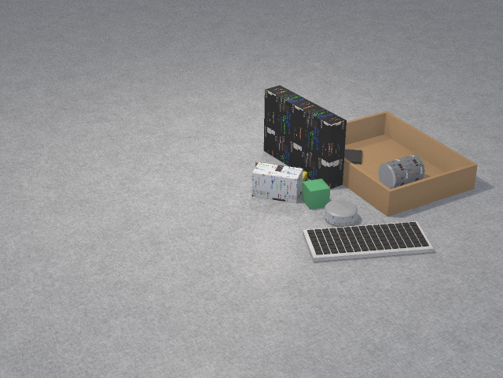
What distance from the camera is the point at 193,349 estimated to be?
6.642ft

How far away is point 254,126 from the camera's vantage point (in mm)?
2975

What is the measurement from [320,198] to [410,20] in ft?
5.092

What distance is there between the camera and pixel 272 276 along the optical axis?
2261mm

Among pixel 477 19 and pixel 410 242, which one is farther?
pixel 477 19

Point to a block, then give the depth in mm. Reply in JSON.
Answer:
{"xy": [315, 194], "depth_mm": 2515}

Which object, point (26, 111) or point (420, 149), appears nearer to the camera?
point (420, 149)

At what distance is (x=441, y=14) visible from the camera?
153.85 inches

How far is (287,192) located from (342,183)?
0.606ft

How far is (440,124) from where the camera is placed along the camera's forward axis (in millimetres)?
3001

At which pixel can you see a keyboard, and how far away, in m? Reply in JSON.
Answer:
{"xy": [366, 241], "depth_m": 2.369}

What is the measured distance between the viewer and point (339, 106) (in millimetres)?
3109

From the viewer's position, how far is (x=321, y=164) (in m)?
2.613

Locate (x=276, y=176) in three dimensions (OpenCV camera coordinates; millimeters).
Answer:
(65, -34, 2540)

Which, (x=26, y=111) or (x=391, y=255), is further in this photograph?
(x=26, y=111)

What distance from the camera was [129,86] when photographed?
3240mm

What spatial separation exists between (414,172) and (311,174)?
0.282 m

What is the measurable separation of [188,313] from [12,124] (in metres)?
1.136

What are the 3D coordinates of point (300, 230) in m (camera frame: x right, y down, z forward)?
(0.125, 0.105, 2.444)
